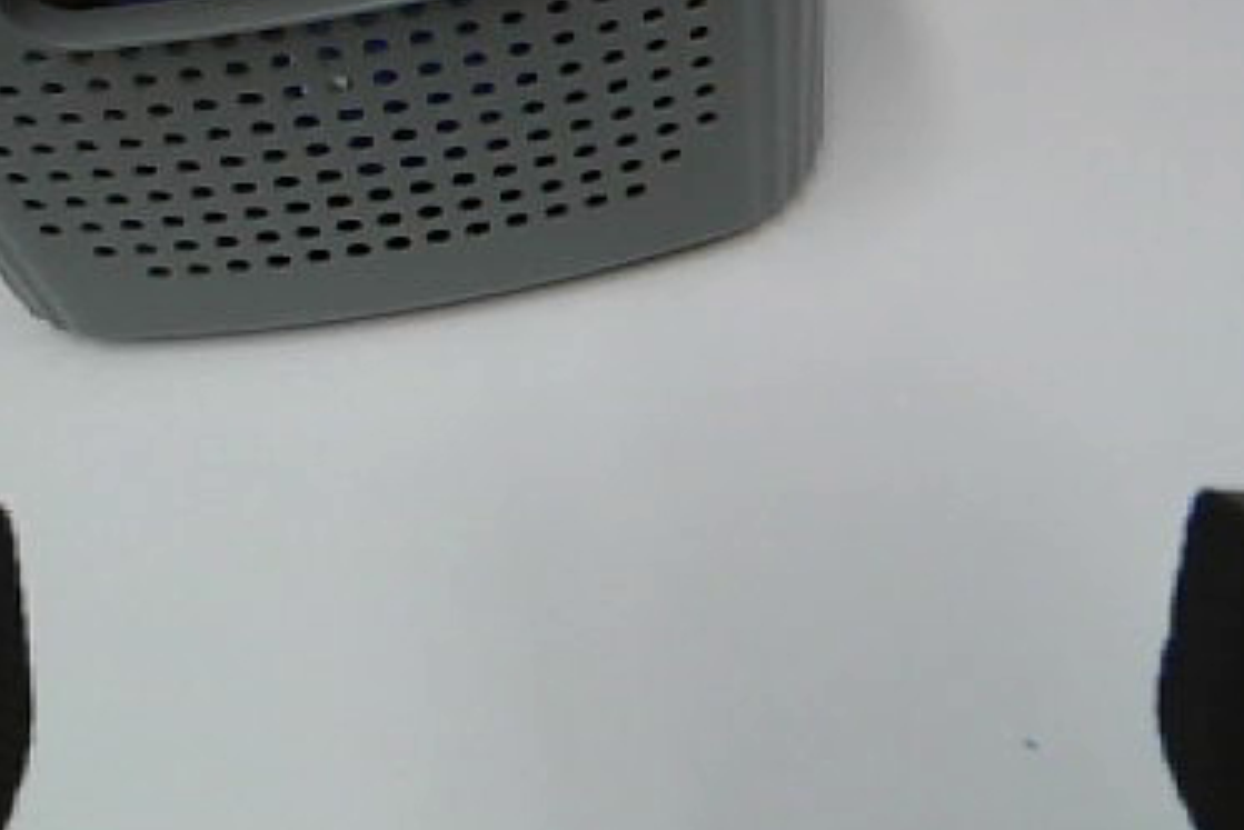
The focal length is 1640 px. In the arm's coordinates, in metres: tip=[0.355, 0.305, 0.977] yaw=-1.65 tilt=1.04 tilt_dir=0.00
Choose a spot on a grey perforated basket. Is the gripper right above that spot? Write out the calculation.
Grey perforated basket: at (371, 121)
Going straight down, the gripper lands: below the image
Error right in the image ≈ -0.071 m
Error up in the image ≈ 0.196 m
Image right, in the arm's axes = (cos(yaw), sin(yaw)) = (cos(-1.65), sin(-1.65)) = (-0.079, -0.997)
Image up, in the arm's axes = (-sin(yaw), cos(yaw)) = (0.997, -0.079)
Move = error right · image right + error up · image up = -0.071 · (-0.079, -0.997) + 0.196 · (0.997, -0.079) = (0.201, 0.055) m
Target = tip + move = (0.355, 0.305) + (0.201, 0.055) = (0.556, 0.360) m
Distance to move = √(0.201² + 0.055²) = 0.208 m
Lined up (within 0.02 m)? 0.208 ≥ 0.02, so no
